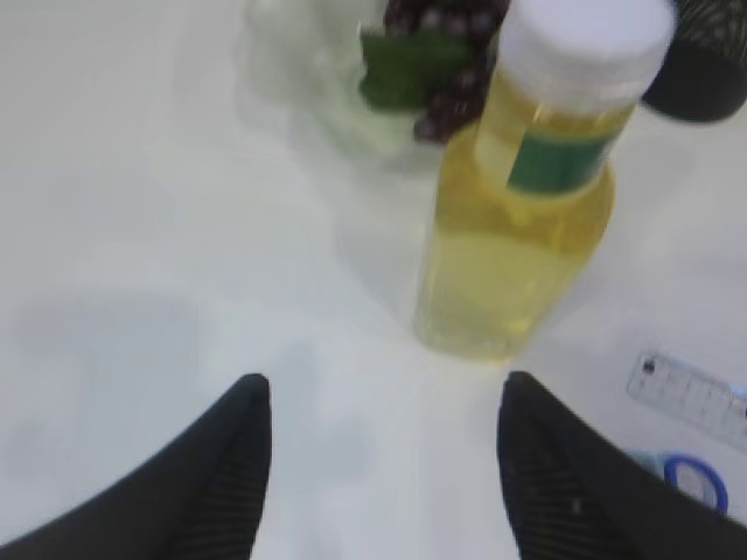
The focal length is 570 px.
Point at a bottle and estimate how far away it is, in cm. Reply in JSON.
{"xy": [525, 197], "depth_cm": 17.9}
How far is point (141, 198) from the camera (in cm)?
35.1
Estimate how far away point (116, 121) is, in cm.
38.2
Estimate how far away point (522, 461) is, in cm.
10.3
